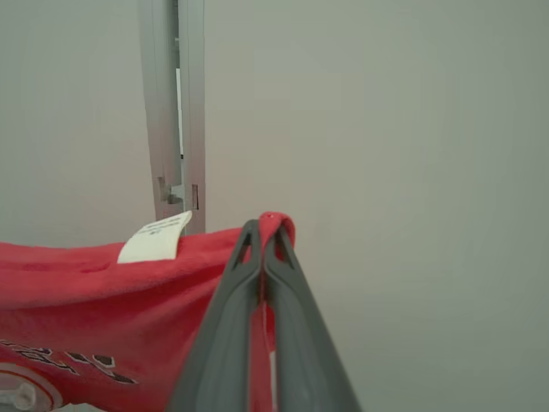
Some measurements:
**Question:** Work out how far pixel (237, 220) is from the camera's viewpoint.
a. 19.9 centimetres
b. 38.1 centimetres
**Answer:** b. 38.1 centimetres

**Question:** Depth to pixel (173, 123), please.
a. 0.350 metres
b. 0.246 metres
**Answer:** a. 0.350 metres

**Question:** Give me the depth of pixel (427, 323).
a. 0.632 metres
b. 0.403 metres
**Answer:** b. 0.403 metres

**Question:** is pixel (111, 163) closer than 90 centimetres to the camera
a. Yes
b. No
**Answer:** a. Yes

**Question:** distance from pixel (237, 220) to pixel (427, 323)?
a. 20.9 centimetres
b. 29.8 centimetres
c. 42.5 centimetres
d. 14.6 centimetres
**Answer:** b. 29.8 centimetres

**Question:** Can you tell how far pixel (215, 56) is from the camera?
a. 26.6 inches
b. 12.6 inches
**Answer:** b. 12.6 inches

